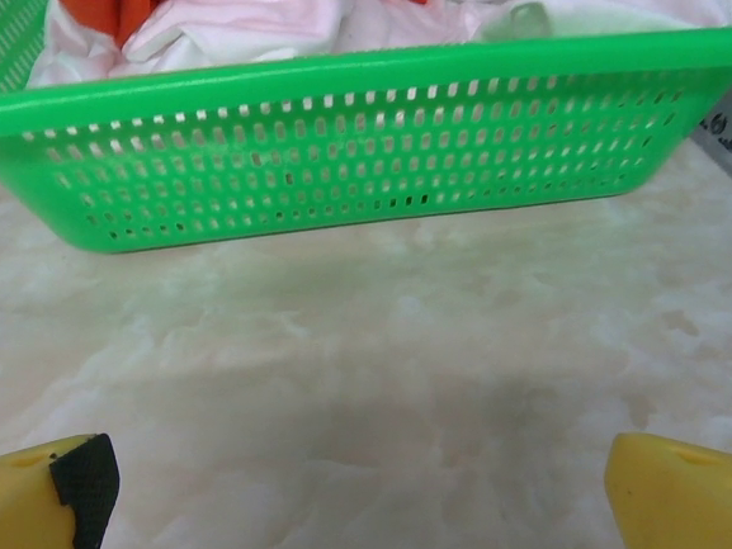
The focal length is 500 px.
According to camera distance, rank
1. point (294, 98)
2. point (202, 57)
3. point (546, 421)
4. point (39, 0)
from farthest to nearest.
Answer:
point (39, 0), point (202, 57), point (546, 421), point (294, 98)

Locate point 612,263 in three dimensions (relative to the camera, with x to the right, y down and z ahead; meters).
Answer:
(0.111, -0.005, 0.225)

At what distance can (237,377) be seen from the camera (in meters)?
0.190

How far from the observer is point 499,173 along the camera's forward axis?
0.714ft

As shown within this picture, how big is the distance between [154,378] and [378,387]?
0.086 meters

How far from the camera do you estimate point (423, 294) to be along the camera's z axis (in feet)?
0.707

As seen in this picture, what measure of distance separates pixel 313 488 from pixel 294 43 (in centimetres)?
16.8

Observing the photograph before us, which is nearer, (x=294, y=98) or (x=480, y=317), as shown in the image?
(x=294, y=98)

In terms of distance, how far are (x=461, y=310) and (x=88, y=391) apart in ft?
0.491

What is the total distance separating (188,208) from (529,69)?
140 millimetres

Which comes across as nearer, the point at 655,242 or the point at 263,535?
the point at 263,535

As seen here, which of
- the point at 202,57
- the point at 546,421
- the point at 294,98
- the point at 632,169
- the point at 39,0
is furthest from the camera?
the point at 39,0

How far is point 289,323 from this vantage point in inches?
8.12

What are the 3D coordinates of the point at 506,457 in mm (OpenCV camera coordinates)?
(47, 61, 168)

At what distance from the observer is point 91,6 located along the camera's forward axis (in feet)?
0.721

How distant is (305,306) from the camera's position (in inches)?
8.35

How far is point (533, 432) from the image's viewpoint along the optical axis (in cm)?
17.3

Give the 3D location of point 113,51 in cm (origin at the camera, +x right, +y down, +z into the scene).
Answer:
(-12.7, -11.2, 24.6)

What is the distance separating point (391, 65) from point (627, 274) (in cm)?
14.4

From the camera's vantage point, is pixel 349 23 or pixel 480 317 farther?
pixel 349 23

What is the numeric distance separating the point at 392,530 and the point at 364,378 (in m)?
0.054

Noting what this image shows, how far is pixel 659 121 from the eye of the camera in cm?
20.2

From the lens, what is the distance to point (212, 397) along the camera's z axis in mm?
184
